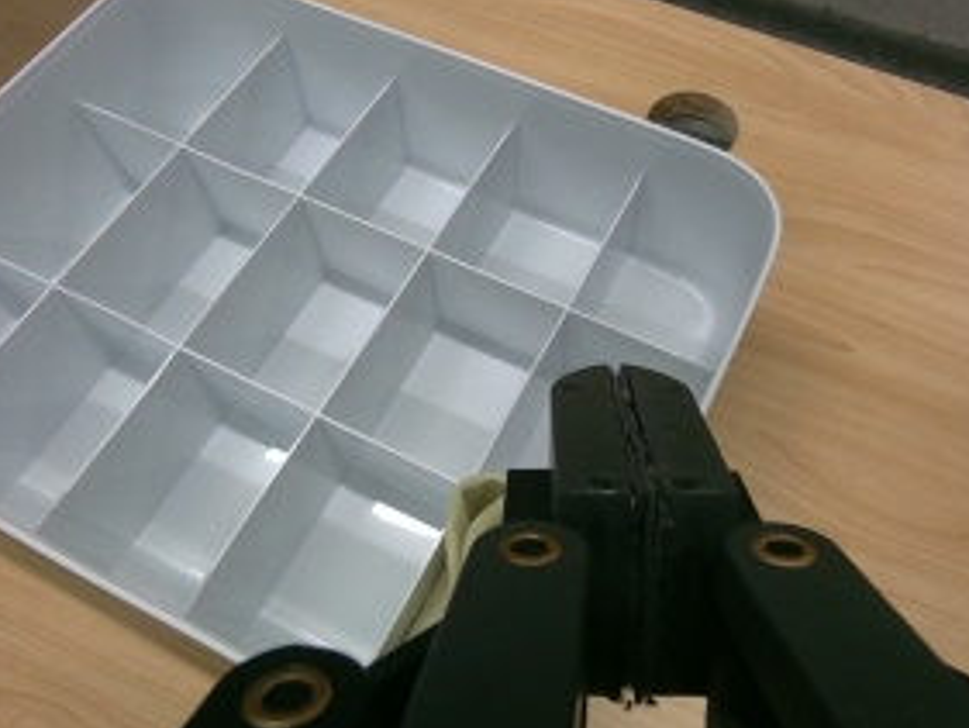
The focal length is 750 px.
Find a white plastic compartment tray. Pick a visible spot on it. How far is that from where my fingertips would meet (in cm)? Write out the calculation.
Where the fingertips would meet: pixel (609, 423), depth ~ 11.2 cm
White plastic compartment tray: pixel (218, 301), depth ~ 28.7 cm
Ahead = object depth - fingertip depth = 28.7 - 11.2 = 17.5 cm
Right of the fingertips ~ -13.6 cm
Down from the fingertips ~ -3.6 cm
Total distance = sqrt(ahead**2 + right**2 + down**2) = sqrt(17.5**2 + (-13.6)**2 + (-3.6)**2) = 22.5 cm
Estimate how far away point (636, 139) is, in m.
0.307
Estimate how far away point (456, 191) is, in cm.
37.3
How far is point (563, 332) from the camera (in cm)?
29.7
